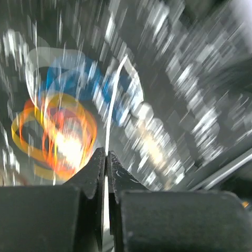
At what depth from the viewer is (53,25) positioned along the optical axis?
39.9 cm

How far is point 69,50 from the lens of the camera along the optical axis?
40.6 cm

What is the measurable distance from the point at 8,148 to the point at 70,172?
11.9 cm

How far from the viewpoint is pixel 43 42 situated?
1.273 ft

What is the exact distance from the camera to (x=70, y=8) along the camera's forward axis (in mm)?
416

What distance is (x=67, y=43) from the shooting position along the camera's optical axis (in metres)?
0.41

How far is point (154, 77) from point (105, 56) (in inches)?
4.70

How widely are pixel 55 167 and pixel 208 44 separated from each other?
0.48 metres

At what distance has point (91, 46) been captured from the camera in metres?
0.42

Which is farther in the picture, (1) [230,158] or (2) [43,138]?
(1) [230,158]

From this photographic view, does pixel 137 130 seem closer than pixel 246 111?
Yes

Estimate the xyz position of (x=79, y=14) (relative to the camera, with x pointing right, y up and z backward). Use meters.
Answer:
(-0.098, 0.234, -0.422)

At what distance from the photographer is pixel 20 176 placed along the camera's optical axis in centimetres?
34.8

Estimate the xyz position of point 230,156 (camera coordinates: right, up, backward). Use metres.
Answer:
(0.265, -0.078, -0.536)

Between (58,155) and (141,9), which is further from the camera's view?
(141,9)

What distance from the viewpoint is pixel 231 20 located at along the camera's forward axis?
0.59m

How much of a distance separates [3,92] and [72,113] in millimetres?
128
